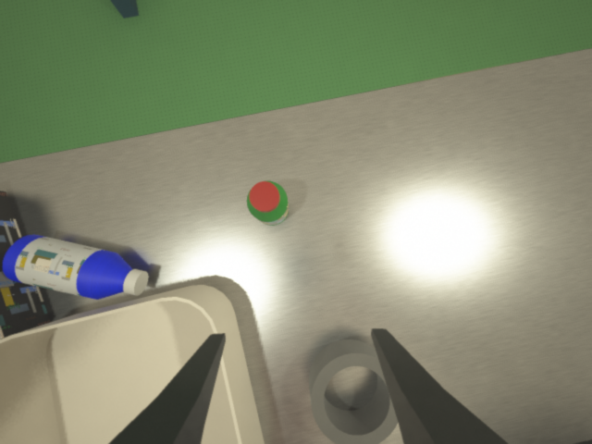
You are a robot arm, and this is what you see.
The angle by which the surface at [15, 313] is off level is 90 deg.
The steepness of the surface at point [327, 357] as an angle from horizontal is 89 deg.
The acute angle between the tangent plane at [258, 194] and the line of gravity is 90 deg.
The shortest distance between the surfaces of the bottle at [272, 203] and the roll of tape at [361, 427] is 6.8 inches.
